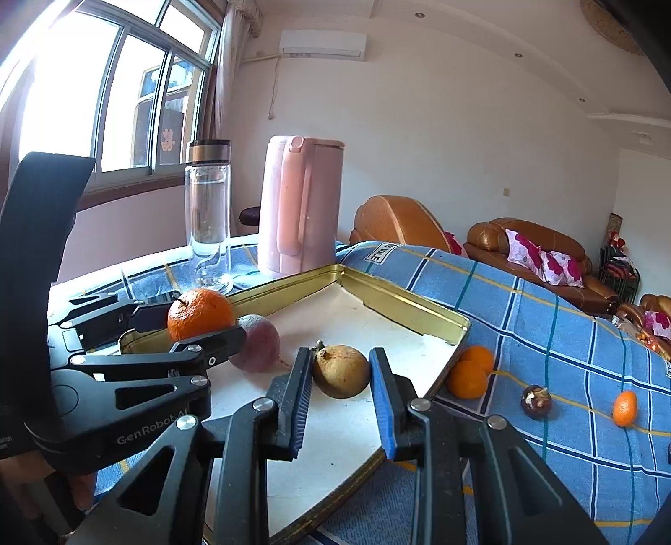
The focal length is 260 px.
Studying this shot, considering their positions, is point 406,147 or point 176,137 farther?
point 406,147

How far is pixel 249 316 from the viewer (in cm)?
20.9

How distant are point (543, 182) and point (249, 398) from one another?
345.0 centimetres

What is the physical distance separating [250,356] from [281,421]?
0.132 meters

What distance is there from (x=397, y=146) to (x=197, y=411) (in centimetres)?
255.2

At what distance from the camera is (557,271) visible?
1.824 m

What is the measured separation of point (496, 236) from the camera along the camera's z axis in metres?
2.091

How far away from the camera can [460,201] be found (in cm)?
232.0

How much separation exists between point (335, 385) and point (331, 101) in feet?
8.399

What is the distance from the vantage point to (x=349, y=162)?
87.06 inches

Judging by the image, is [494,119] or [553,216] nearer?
[494,119]

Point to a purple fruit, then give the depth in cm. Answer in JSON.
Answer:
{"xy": [259, 343], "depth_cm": 19.6}

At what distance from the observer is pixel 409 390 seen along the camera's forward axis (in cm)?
8.7

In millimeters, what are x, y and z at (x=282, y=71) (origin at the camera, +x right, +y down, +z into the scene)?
(-533, -2088, 1766)

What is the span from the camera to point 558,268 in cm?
184.8

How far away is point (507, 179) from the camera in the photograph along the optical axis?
2.182m

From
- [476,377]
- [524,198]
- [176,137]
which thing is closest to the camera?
[476,377]

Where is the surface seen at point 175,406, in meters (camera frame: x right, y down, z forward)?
(-0.059, 0.043, 0.072)

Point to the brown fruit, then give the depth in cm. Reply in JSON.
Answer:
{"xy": [341, 371], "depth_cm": 10.6}
